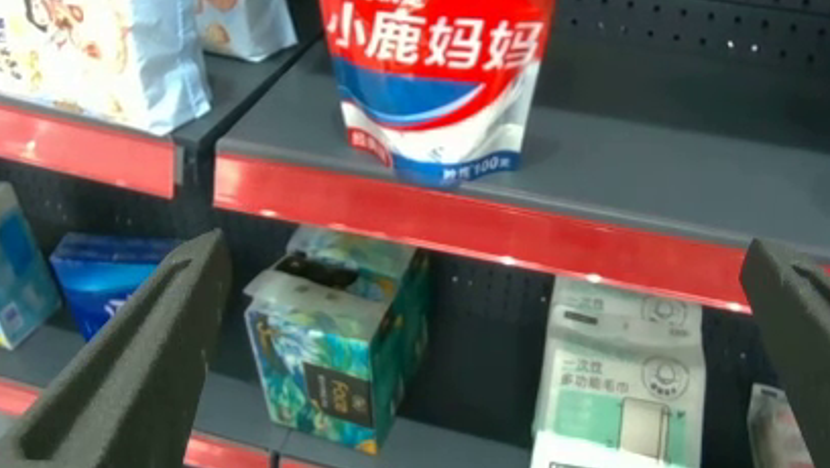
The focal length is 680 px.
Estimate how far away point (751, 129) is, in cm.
52.7
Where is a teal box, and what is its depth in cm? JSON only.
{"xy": [332, 326], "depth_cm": 61.6}
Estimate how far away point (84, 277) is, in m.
0.726
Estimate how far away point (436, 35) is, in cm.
39.0
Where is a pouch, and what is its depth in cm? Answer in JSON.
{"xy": [442, 33], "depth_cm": 38.9}
